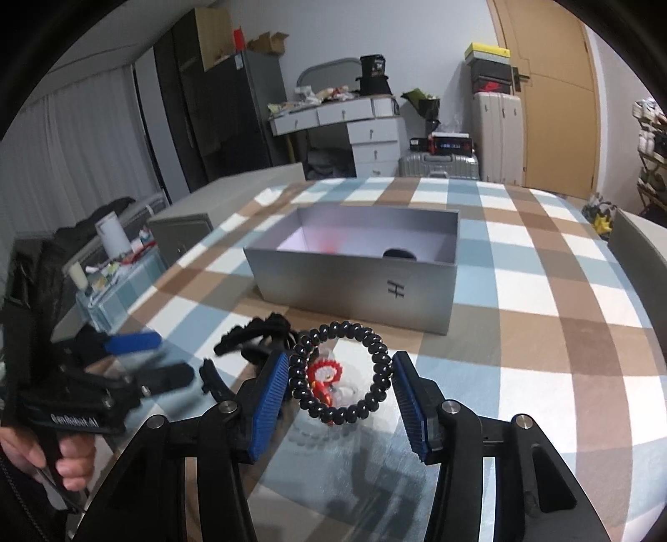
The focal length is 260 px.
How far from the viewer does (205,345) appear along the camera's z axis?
0.731 feet

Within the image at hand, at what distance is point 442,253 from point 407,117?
75.96 inches

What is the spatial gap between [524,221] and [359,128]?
1.525 m

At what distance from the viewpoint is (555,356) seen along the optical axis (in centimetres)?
14.2

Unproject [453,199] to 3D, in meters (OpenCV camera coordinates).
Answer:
(0.199, -0.159, 0.404)

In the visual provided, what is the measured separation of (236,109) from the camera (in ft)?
5.224

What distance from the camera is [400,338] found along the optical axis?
0.193 m

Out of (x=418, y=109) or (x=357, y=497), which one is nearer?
(x=357, y=497)

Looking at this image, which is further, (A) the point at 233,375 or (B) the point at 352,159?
(B) the point at 352,159

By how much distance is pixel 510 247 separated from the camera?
26.4cm

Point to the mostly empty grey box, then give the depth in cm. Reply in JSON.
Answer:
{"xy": [354, 287], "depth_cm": 19.4}

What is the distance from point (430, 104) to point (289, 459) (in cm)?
197.4

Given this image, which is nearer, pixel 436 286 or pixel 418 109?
pixel 436 286

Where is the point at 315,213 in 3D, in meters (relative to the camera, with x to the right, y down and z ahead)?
(-0.028, -0.086, 0.280)

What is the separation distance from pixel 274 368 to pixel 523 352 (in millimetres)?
176

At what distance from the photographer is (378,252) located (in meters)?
0.278

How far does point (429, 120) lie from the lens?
1500mm

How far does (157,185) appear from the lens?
245.6cm

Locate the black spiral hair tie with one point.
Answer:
(341, 375)
